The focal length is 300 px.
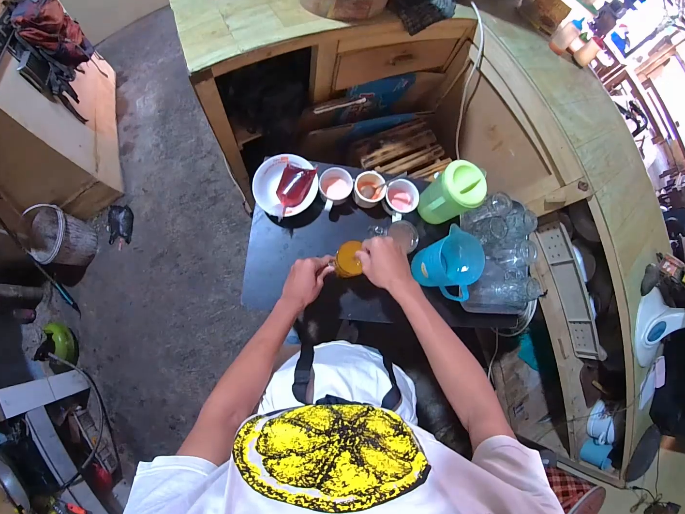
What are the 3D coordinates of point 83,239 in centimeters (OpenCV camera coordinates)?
(-137.5, -8.6, 114.0)

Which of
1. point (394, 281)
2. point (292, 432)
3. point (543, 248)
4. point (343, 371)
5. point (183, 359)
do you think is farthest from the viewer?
point (183, 359)

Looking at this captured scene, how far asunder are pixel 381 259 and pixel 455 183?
24.9 cm

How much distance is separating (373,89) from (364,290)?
0.599 meters

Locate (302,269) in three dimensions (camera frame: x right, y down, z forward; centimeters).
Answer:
(-7.6, 2.3, 56.8)

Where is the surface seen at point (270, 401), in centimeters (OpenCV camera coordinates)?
(-10.7, 21.9, 40.5)

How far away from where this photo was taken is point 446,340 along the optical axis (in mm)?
431

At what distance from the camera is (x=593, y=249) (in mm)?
800

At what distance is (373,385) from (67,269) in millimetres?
1876

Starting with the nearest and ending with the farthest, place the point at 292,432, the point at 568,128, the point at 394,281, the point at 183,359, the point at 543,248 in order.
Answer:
1. the point at 292,432
2. the point at 394,281
3. the point at 568,128
4. the point at 543,248
5. the point at 183,359

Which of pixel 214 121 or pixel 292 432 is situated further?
pixel 214 121

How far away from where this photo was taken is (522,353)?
1.318m

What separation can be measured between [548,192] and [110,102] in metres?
2.372

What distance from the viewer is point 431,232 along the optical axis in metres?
0.790

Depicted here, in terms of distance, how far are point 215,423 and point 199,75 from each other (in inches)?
24.09

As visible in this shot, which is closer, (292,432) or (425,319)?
(292,432)

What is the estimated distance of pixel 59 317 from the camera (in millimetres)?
1125

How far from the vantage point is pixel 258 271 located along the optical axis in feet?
2.372

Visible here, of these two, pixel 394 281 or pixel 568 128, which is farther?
pixel 568 128

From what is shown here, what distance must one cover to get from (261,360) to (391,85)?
0.834 m

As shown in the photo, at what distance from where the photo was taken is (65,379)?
3.164 feet

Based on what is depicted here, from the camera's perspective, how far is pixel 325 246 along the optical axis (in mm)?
743

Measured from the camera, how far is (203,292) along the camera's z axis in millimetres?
1315
